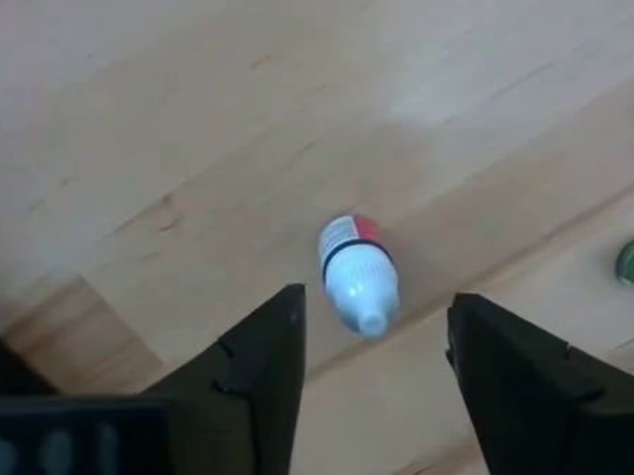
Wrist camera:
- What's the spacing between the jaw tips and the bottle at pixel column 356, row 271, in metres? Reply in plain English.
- 0.012 metres in a straight line.
